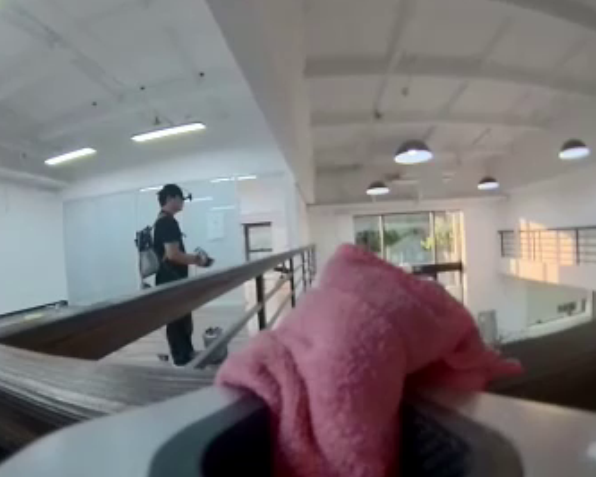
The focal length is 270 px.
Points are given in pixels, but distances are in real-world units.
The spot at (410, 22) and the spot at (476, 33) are 0.98 metres apart.
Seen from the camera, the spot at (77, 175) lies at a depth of 4.87 metres.
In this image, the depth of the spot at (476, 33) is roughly 2.57 metres.
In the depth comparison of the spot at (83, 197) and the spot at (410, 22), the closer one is the spot at (410, 22).
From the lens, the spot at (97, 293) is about 4.78 metres away.
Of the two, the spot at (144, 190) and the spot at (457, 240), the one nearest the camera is the spot at (144, 190).
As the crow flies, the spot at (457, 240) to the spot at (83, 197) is 9.74 metres.
